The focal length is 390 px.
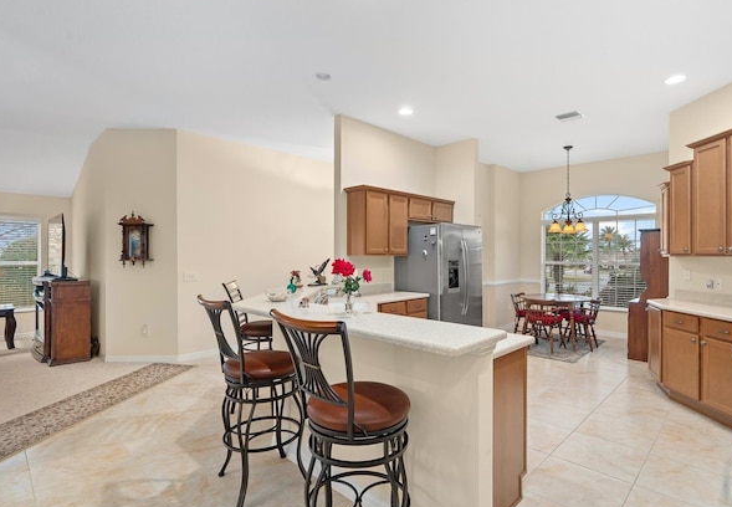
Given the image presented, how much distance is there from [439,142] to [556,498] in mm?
4571

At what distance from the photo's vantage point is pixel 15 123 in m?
4.70

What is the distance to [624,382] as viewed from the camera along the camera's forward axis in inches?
165

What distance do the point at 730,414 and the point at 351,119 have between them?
174 inches

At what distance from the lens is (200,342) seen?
5.23 m

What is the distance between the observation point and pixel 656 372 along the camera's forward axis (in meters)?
3.97

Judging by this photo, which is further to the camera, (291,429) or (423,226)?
(423,226)

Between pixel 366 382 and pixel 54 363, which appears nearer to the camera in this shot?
pixel 366 382

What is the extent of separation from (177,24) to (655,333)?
5.24 m

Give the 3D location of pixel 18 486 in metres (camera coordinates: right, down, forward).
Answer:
(-2.11, 1.41, 2.39)

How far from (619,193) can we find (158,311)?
7251mm

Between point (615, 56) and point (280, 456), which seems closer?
point (280, 456)

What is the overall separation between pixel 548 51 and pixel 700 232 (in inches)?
86.9

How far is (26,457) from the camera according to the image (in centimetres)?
272

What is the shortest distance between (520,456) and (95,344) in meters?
5.48

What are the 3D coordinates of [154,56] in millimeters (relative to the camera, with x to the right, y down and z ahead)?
(-1729, -1613, 3183)

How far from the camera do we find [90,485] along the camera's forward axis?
2394 mm

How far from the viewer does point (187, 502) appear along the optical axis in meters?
2.20

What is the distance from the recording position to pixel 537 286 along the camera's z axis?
24.2 feet

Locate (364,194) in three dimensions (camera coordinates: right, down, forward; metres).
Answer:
(-0.01, -0.68, 4.45)

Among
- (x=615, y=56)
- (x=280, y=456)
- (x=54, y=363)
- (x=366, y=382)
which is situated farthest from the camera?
(x=54, y=363)

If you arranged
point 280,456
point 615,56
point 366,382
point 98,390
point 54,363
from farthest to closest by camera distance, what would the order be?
point 54,363, point 98,390, point 615,56, point 280,456, point 366,382

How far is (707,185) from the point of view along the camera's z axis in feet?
11.3
